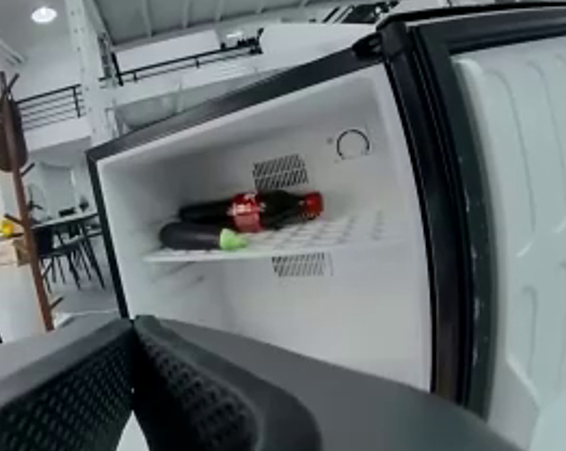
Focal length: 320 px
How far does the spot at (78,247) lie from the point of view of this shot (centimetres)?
Approximately 329.4 cm.
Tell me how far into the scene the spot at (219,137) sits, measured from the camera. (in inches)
Approximately 16.5 in.
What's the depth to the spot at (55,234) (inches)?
Approximately 119.6 in.
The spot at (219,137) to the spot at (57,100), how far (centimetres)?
Approximately 637.1 cm.
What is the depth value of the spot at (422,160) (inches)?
Approximately 10.3 in.
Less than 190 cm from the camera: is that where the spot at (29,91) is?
No.
